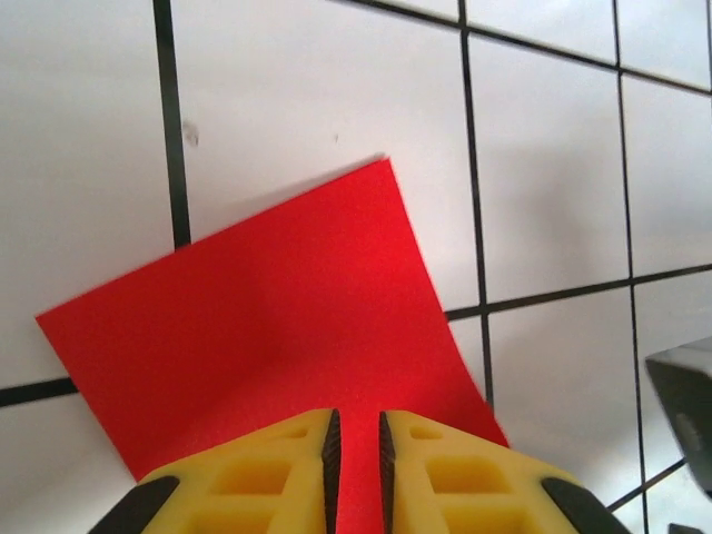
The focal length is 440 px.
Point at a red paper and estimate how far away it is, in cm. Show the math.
Pixel: (303, 308)
Edge pixels: (125, 460), (443, 317)
Size in the image = sqrt((443 - 125)**2 + (460 - 317)**2) = 349 px
Physical size ~ 9.9 cm
Distance = focal length * physical size / size in the image = 440 * 9.9 / 349 = 12.5 cm
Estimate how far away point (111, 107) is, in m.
0.099
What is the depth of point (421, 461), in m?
0.069
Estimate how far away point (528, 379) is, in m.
0.170
